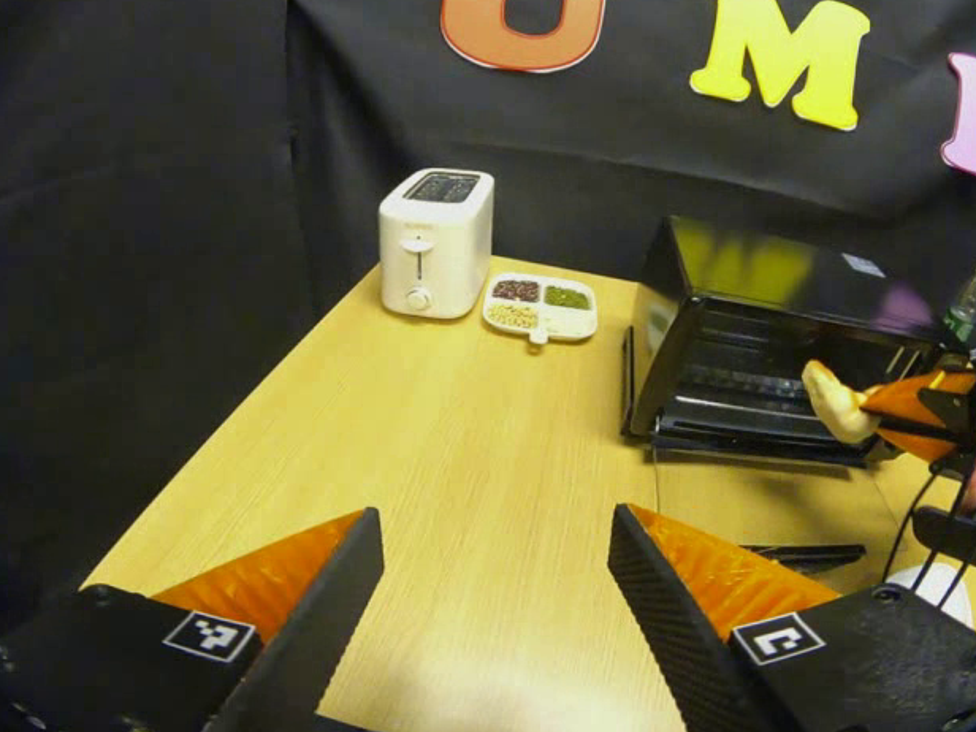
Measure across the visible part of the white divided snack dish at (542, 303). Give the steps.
Real size ≈ 15.1 cm
Opposite edges: (483, 305), (598, 316)
Apparent size = √((598 - 483)² + (316 - 305)²) = 116 px
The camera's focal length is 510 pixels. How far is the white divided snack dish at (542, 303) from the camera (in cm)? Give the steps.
Distance = focal length × real size / apparent size = 510 × 15.1 / 116 = 66.4 cm
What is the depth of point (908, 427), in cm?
27.1
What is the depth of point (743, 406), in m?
0.460
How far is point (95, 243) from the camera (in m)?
0.499
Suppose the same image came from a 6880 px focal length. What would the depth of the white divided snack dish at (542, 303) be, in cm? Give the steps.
Distance = focal length × real size / apparent size = 6880 × 15.1 / 116 = 895.6 cm
